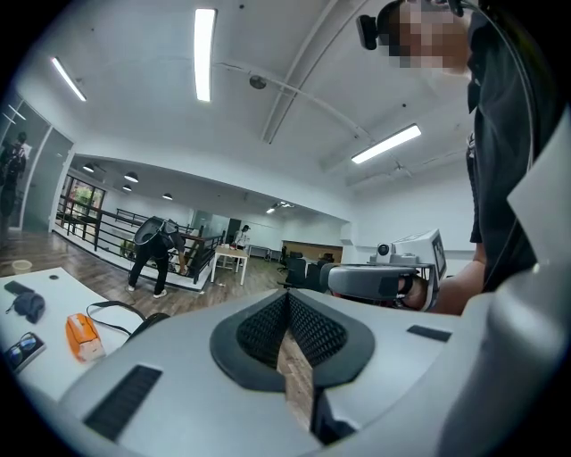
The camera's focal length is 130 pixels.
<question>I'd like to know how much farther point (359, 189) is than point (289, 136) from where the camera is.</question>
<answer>1.08 m, approximately.</answer>
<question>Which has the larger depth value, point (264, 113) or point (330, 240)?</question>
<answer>Point (330, 240) is the farther one.</answer>
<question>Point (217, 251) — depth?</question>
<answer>About 2.97 m from the camera.</answer>
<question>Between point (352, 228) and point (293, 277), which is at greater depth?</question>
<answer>Farther: point (352, 228)</answer>
